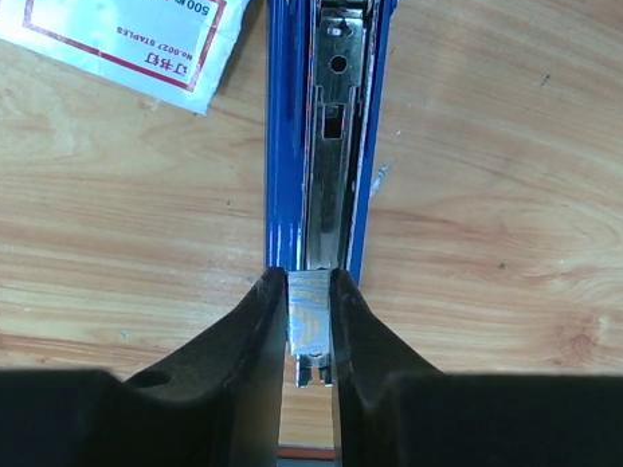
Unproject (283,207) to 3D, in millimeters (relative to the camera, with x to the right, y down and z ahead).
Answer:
(-8, -7, 144)

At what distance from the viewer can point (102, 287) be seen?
0.20m

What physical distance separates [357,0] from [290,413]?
220mm

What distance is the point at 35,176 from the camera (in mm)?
169

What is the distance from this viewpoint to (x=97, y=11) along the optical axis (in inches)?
4.92

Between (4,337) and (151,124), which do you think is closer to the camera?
(151,124)

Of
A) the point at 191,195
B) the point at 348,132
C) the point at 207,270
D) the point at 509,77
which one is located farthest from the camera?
the point at 207,270

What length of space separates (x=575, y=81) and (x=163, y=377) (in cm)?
15.1

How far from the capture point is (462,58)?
15.2 cm

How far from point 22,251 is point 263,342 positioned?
0.14m

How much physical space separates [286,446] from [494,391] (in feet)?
0.94

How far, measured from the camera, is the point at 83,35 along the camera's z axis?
0.13 metres

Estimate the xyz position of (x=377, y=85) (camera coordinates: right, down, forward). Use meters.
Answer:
(0.016, -0.036, 0.125)

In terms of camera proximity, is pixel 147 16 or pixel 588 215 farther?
pixel 588 215

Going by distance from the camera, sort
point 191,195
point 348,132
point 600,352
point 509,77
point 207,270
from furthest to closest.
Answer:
point 600,352
point 207,270
point 191,195
point 509,77
point 348,132

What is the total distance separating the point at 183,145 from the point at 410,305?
117mm

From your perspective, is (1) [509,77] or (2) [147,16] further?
(1) [509,77]

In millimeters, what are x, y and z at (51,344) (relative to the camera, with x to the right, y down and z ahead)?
(-108, 46, 223)

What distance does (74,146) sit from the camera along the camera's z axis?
0.16m

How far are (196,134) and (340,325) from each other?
90 millimetres

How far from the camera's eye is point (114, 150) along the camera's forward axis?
0.17 meters

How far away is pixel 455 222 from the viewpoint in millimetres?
195

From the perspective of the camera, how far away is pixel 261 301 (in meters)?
0.12
